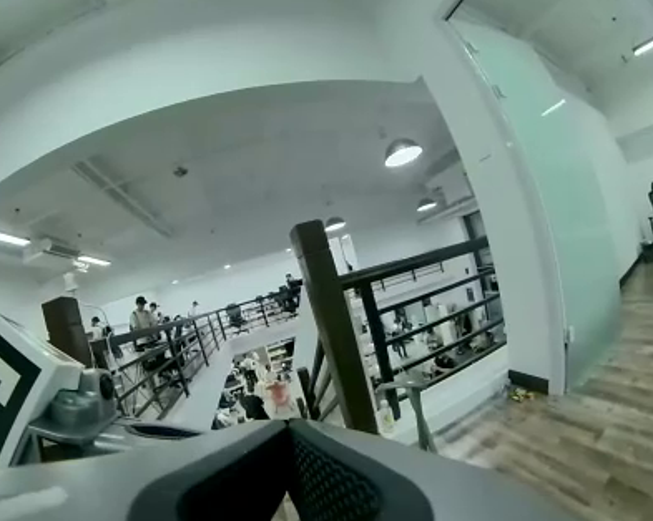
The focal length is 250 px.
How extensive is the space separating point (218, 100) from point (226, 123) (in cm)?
206.8

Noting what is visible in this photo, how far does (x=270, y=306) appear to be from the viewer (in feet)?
18.834

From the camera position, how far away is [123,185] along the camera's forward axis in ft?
10.574

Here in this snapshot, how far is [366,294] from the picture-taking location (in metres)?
1.310

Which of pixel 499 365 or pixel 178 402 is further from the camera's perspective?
pixel 178 402

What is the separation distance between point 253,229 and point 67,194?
12.552 ft

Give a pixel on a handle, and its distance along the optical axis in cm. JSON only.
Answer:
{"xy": [417, 420], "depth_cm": 54.2}

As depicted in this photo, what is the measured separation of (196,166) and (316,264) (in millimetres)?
3489

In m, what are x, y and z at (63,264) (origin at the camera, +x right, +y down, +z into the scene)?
(-5.261, -0.127, 3.525)

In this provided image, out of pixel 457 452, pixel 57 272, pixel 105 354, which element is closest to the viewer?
pixel 457 452

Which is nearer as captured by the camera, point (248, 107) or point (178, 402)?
point (248, 107)

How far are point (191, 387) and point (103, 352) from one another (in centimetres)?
179.0

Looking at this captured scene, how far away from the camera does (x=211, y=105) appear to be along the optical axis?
1296 millimetres

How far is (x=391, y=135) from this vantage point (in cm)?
438.5

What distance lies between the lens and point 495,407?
1212mm

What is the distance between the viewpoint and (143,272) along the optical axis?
4752mm

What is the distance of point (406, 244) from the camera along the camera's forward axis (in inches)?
253.08

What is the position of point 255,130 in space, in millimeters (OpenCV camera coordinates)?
(-956, -1866, 3330)
